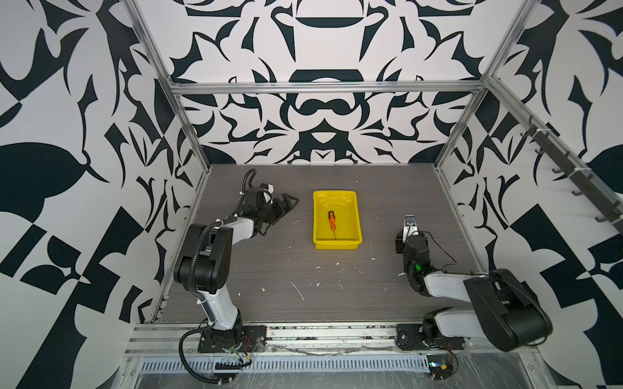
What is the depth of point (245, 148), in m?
1.21
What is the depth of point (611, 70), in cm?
55.9
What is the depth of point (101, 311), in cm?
65.5
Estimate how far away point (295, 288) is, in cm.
85.3
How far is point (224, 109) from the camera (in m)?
1.05
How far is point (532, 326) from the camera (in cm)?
43.0
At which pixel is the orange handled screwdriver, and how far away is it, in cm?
(331, 214), 102.4 cm
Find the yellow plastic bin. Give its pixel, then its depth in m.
(344, 204), 1.081 m
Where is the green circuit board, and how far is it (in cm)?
(439, 365), 72.0 cm
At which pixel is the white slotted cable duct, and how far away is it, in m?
(160, 364), 0.716 m
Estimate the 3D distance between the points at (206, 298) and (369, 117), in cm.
92.1
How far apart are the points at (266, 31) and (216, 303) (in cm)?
83.1
